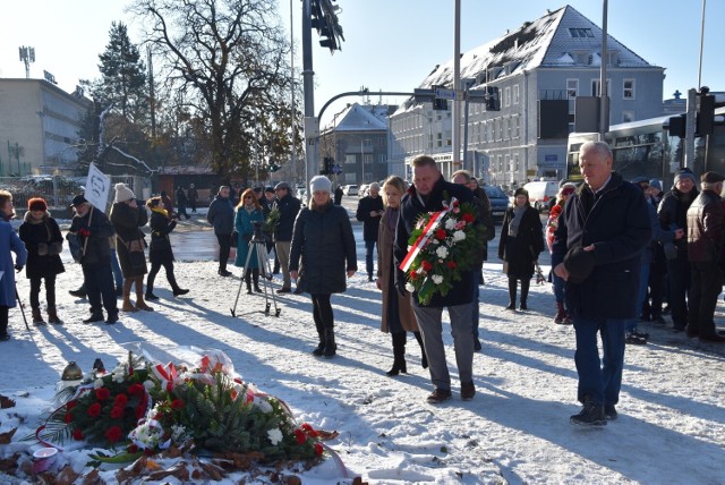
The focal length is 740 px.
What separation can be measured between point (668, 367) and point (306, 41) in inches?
408

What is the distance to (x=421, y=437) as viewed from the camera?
5293 mm

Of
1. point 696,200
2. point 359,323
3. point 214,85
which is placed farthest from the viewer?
point 214,85

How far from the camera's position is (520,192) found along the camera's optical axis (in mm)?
10125

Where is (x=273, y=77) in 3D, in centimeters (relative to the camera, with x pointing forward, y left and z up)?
(3803, 457, 847)

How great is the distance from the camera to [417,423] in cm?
561

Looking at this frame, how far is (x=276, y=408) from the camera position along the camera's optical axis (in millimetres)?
4715

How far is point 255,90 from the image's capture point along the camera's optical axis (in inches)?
1511

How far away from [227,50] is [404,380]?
110ft

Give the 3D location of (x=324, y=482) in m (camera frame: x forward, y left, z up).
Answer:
(4.27, 0.22, -1.38)

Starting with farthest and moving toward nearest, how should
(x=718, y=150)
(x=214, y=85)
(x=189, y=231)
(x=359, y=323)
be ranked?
(x=214, y=85) > (x=189, y=231) > (x=718, y=150) > (x=359, y=323)

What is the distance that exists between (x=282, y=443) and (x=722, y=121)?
636 inches

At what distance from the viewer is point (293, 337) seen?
9.16 m

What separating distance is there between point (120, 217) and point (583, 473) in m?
8.09

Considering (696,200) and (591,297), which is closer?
(591,297)

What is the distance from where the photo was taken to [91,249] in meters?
10.1

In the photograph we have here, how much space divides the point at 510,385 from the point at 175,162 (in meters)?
53.3

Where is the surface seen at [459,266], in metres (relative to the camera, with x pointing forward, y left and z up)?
(5.86, -0.77, -0.19)

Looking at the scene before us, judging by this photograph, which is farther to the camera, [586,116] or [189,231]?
[189,231]

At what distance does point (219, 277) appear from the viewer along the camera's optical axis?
15.4m

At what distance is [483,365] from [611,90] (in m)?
62.4

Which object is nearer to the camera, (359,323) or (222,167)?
(359,323)

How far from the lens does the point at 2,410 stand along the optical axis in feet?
17.6
